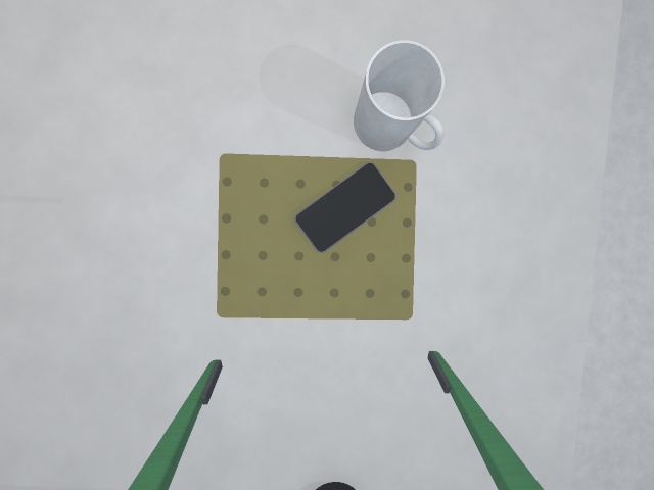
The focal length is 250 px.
1. Check whether the distance from the camera to the mug at pixel column 401, row 94 is below 230 mm.
nope
2. Report the depth value at the point at column 475, row 257. I need it in mm. No need to be exact.
about 386 mm
3. Of the point at column 140, row 155 and the point at column 611, row 415, which one is farther from the camera?
the point at column 611, row 415
4. Can you tell if the phone at pixel column 344, row 207 is more than 200 mm away from the camera?
yep
5. Is the point at column 252, row 132 less than 200 mm from the camera?
nope
6. Compute the depth of the point at column 521, row 0 in camera coordinates. I need it in mm. No need to be exact.
about 384 mm
7. Tell me the distance from the viewpoint to the point at column 236, row 196. I need it in mm. No need to be exact.
about 372 mm
8. What depth would a depth sensor at the camera report for the point at column 425, row 182? I need it in mm. No need to be exact.
about 382 mm
